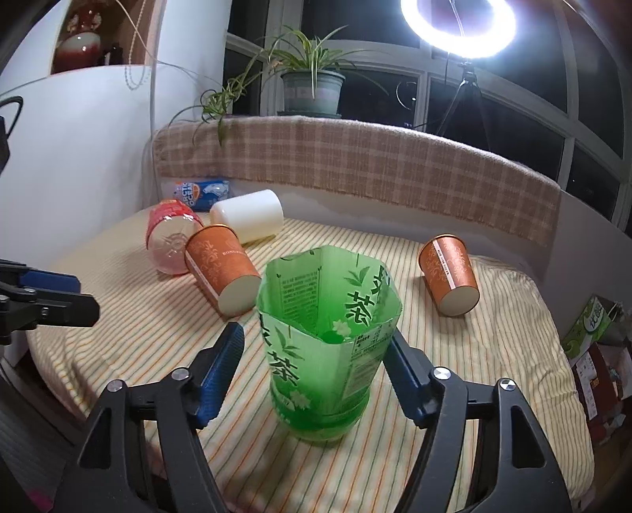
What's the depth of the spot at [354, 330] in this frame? ~13.0 centimeters
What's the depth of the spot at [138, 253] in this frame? ~31.2 centimeters
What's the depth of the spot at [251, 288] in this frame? ~22.2 centimeters
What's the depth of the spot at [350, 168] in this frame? ~38.6 centimeters
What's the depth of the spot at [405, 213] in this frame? ~39.8 centimeters
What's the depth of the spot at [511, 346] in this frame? ~19.4 centimeters
